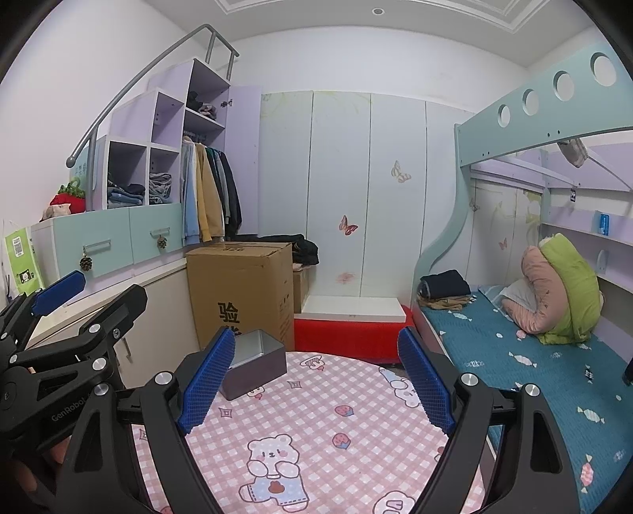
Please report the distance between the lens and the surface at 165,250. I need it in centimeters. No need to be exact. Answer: 101 centimeters.
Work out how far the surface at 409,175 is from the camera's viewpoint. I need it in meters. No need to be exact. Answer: 1.48 meters.
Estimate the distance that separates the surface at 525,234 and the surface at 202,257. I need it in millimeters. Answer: 2218 millimeters.
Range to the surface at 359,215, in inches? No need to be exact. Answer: 62 inches.
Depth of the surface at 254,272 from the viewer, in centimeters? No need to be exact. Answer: 98 centimeters.
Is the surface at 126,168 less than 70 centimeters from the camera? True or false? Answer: False.
